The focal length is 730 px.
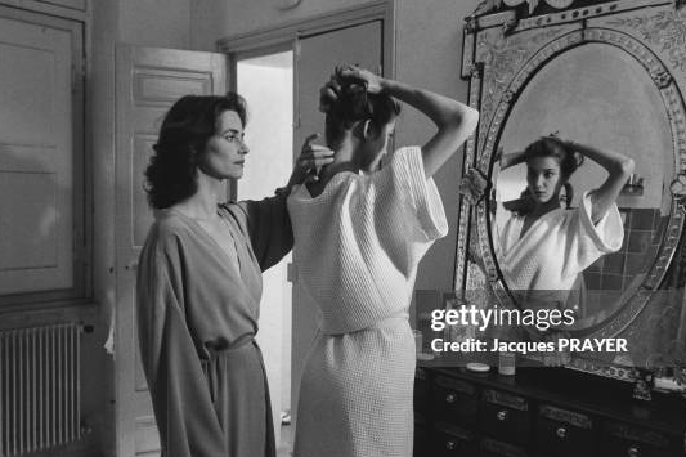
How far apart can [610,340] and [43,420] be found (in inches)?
122

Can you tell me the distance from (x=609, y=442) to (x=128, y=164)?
283 centimetres

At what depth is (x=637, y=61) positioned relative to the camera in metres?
2.38

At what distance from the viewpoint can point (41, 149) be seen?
4.07m

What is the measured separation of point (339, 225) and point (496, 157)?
1.29 m

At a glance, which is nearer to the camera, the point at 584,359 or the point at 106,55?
the point at 584,359

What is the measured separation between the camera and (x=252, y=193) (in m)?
4.48

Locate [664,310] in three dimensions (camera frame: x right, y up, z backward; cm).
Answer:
(101, -26, -228)

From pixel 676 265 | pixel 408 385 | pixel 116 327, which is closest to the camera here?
pixel 408 385

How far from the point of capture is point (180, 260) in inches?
72.5

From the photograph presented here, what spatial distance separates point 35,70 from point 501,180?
271 centimetres

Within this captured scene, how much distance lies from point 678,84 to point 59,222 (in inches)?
130

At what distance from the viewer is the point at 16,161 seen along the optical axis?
156 inches

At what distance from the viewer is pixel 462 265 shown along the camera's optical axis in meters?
2.90

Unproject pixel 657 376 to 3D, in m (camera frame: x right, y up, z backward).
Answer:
(0.98, -0.46, -2.26)

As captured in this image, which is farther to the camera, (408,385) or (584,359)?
(584,359)

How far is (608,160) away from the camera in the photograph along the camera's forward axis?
2443mm

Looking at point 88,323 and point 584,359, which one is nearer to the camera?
point 584,359

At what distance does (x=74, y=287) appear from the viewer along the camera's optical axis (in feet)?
14.1

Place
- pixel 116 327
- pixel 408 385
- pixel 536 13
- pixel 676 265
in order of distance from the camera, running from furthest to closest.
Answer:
pixel 116 327 > pixel 536 13 > pixel 676 265 > pixel 408 385

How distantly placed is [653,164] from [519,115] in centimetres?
56

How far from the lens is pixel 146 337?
1.81 meters

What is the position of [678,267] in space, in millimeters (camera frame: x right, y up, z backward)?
(1037, -119, -2248)
